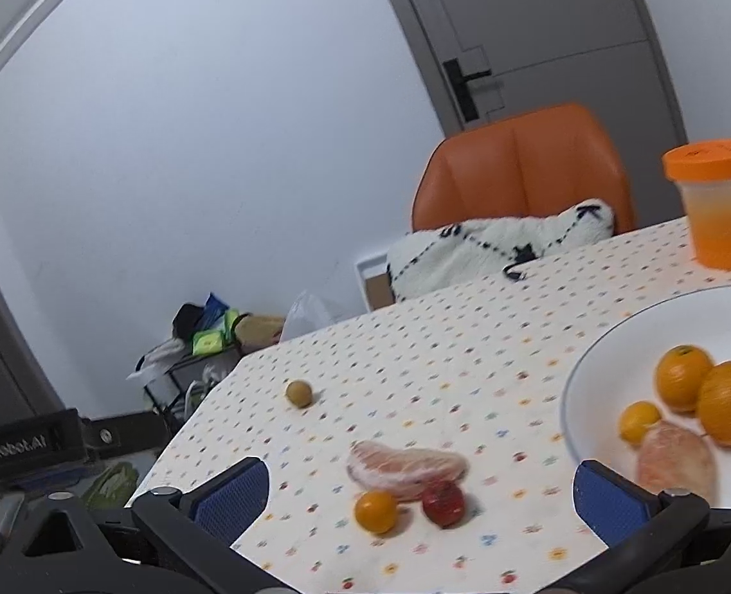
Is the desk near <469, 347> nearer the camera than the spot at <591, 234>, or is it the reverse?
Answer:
The desk near <469, 347>
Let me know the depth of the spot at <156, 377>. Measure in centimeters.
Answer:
200.7 centimeters
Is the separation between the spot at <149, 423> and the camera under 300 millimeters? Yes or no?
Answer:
Yes
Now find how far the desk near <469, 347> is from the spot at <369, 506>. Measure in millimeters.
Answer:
208 millimeters
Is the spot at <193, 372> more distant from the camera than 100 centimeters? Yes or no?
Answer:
Yes
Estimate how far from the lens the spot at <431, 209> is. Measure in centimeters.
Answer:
101.7 centimeters
